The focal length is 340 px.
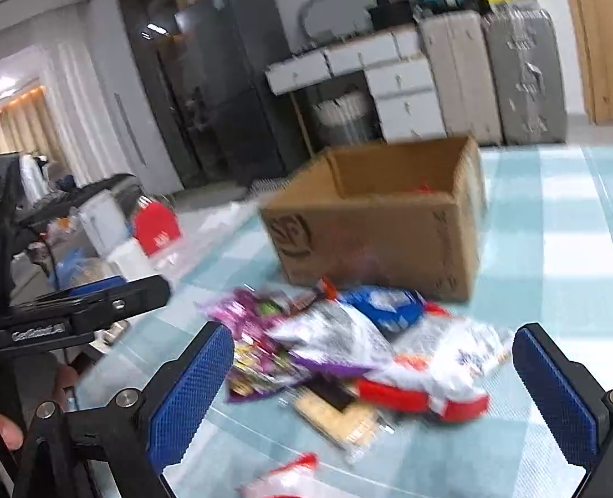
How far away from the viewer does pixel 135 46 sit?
2.747 meters

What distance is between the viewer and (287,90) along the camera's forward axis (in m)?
2.294

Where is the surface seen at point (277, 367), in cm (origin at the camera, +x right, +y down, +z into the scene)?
(-2.7, 9.9, 27.5)

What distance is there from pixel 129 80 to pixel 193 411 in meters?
3.949

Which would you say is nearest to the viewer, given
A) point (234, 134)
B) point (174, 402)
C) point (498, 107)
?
point (174, 402)

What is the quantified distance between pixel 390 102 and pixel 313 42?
3.262ft

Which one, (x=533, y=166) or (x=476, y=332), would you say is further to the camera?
(x=533, y=166)

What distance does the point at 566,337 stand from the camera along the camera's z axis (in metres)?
0.212

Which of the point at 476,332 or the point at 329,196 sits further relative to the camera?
the point at 329,196

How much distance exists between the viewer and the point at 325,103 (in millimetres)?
2170

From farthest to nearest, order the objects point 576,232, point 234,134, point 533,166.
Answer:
point 234,134
point 533,166
point 576,232

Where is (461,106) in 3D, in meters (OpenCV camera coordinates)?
(0.888, -0.848, 1.724)

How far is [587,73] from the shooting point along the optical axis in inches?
61.04

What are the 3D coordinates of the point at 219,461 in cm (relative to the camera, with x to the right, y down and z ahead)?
(-8.3, 18.2, 24.6)

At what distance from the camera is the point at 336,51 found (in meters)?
1.941

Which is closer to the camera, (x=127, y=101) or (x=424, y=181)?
(x=424, y=181)

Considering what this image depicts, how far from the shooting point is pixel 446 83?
1690 millimetres

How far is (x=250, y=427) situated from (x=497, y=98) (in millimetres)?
2022

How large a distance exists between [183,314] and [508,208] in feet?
1.579

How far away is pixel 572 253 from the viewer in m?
0.281

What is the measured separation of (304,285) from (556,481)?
0.337 meters

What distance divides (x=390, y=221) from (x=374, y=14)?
2.055 metres

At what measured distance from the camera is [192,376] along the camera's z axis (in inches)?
3.15
